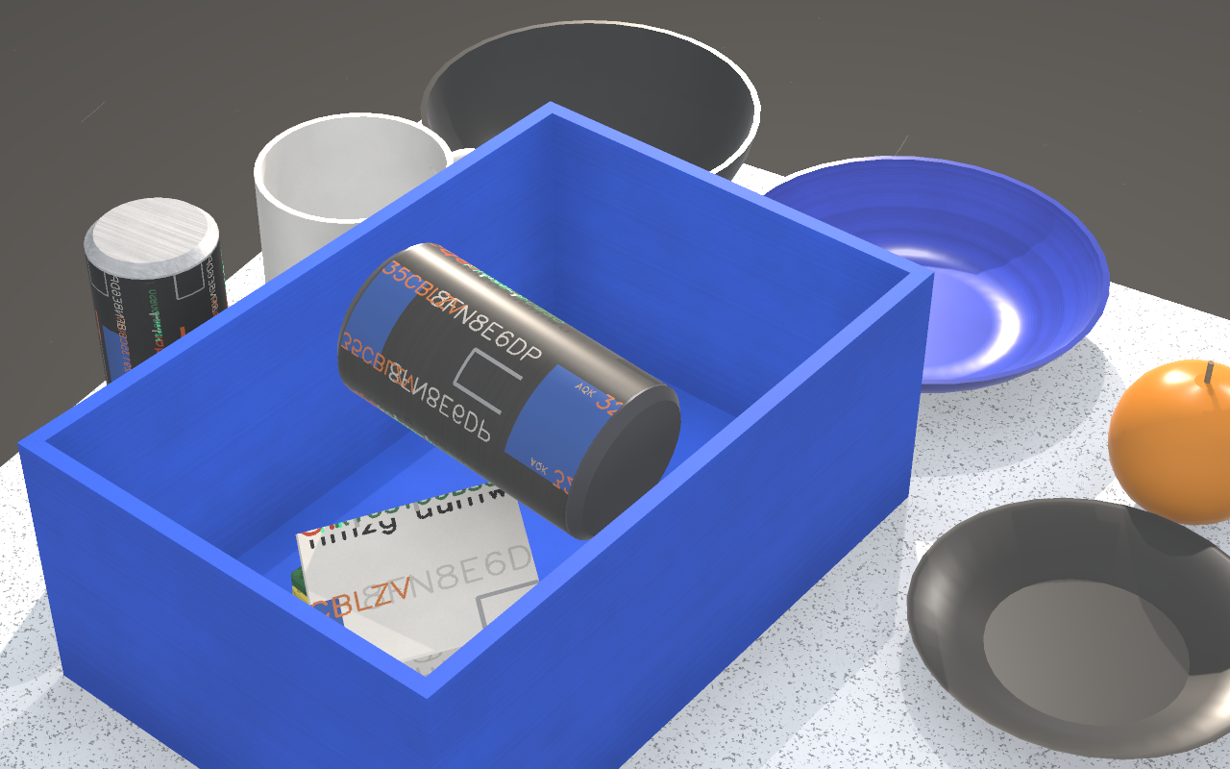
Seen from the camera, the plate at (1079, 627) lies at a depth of 36.9 inches.
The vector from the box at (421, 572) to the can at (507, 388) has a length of 3.1 inches.
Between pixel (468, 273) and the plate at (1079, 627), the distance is 11.2 inches.
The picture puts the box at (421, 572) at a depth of 34.3 inches.
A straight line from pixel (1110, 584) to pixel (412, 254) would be 12.5 inches long.
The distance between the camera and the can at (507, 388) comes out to 33.3 inches.
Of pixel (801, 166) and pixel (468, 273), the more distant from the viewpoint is pixel (801, 166).
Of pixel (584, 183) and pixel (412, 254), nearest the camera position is pixel (412, 254).
